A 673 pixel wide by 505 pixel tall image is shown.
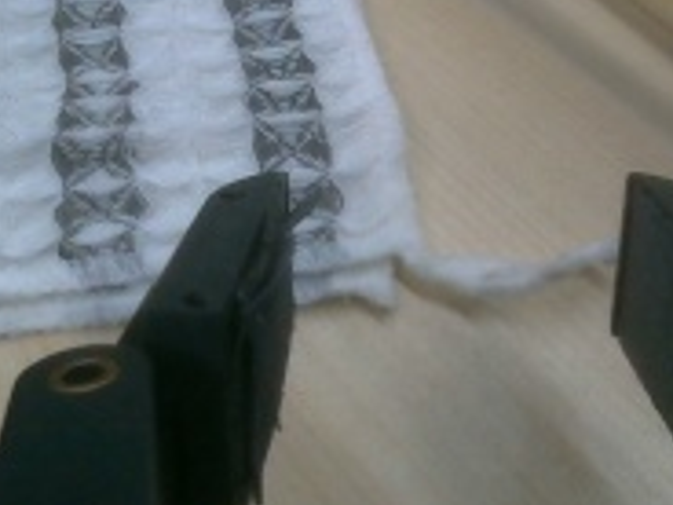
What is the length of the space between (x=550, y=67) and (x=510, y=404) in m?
0.071

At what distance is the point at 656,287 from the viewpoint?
8.9 cm

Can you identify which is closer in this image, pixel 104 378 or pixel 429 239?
pixel 104 378

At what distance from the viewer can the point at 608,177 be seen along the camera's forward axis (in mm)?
148

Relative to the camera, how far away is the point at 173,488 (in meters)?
0.074

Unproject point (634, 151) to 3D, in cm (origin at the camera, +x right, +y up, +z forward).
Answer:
(5.8, 1.9, 15.0)

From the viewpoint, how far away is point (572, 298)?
0.138m

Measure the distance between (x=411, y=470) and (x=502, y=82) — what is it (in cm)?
7.9

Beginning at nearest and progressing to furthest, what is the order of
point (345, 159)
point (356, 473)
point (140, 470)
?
point (140, 470), point (356, 473), point (345, 159)

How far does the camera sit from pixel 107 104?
15.9cm

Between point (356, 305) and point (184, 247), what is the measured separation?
6.1 cm

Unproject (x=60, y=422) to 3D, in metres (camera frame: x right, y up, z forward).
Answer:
(-0.021, -0.013, 0.063)

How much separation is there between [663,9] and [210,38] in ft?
0.315

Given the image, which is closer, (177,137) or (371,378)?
(371,378)

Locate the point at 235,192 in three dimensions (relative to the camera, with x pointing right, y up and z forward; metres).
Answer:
(-0.012, 0.007, 0.095)

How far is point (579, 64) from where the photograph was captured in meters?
0.160

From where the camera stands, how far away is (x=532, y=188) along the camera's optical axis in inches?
5.82

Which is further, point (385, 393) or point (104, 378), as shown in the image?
point (385, 393)

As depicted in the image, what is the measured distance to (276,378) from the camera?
3.40 inches

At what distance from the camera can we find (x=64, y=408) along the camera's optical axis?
0.065m

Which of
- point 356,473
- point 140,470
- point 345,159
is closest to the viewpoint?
point 140,470
